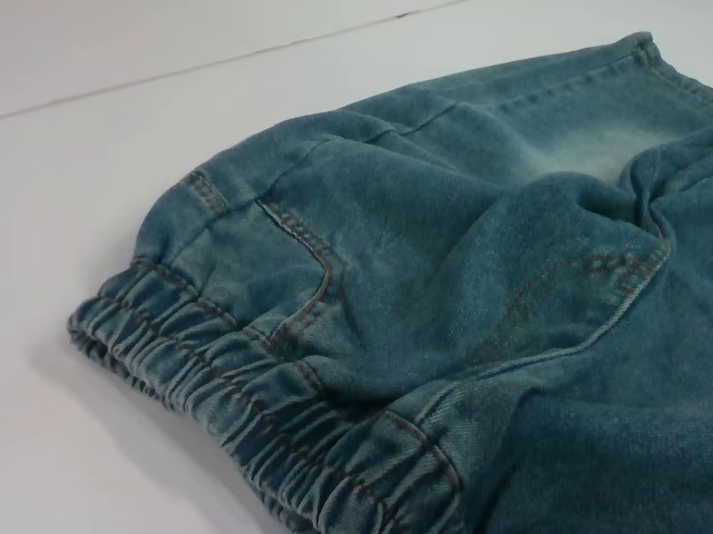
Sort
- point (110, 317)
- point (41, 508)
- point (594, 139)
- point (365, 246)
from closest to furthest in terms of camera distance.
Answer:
point (41, 508)
point (110, 317)
point (365, 246)
point (594, 139)

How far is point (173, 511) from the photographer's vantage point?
22.6cm

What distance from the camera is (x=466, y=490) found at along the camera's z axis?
0.226 metres

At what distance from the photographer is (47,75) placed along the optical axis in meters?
0.415

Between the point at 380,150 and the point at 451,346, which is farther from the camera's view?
the point at 380,150

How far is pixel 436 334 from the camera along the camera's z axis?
28.2 centimetres

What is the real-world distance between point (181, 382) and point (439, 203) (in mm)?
154

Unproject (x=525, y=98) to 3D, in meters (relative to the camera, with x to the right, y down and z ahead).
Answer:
(0.120, -0.118, 0.465)

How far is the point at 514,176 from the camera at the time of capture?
0.382 meters

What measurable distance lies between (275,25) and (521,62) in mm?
185

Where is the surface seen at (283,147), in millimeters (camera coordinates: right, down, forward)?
(-34, -65, 360)

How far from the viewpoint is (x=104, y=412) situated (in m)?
0.250

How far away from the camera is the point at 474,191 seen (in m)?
0.331

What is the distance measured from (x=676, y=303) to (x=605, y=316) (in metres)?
0.052

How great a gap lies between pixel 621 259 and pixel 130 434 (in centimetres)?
20.9

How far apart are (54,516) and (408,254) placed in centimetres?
18.1

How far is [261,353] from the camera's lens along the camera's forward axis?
26.6 cm

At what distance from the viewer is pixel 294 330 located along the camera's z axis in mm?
277

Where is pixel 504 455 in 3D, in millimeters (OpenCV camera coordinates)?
(54, 64, 236)

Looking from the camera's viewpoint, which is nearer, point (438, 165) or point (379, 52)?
point (438, 165)

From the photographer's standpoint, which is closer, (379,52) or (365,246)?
(365,246)

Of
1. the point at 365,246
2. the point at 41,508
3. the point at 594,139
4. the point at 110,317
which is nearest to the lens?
the point at 41,508

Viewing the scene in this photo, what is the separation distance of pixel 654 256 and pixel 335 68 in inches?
10.43
